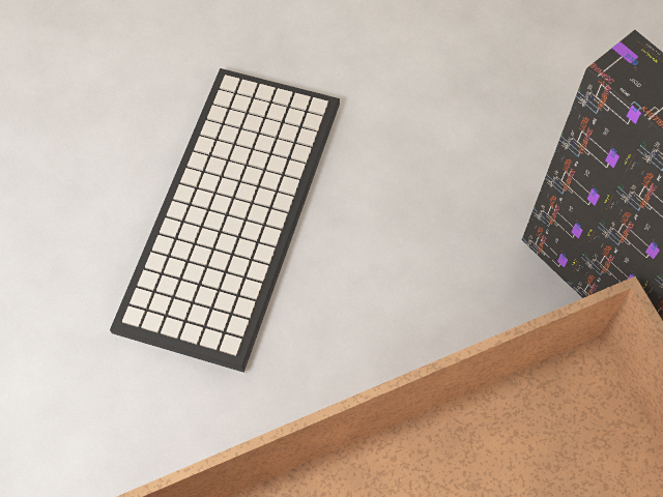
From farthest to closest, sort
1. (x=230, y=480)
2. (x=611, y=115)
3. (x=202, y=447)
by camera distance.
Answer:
(x=202, y=447), (x=230, y=480), (x=611, y=115)

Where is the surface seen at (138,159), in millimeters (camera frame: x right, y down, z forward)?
(-194, -89, 1017)

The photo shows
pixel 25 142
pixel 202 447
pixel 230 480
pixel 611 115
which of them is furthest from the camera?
pixel 25 142

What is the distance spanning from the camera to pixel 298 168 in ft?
3.25

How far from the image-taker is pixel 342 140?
1.02m

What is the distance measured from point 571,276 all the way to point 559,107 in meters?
0.20

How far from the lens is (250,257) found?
3.123 ft

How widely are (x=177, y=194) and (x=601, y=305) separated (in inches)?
16.24

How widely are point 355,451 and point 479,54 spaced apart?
0.44 metres

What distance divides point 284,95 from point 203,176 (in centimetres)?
12.1

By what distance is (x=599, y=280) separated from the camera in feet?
2.95

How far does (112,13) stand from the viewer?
3.584 feet

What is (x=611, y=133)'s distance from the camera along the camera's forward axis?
739mm

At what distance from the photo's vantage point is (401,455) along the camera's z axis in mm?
887

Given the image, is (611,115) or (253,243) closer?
(611,115)

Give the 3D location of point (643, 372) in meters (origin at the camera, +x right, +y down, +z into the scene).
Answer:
(0.267, 0.106, 0.865)

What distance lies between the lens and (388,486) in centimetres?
87.5

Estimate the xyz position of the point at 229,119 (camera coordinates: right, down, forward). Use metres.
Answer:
(-0.103, -0.130, 1.015)

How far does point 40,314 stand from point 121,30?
1.077 feet

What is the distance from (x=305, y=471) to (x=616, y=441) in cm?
27.6

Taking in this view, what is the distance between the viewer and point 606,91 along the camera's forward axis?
71.1 cm

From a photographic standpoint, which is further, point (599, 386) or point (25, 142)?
point (25, 142)

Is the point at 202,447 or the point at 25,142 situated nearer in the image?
the point at 202,447
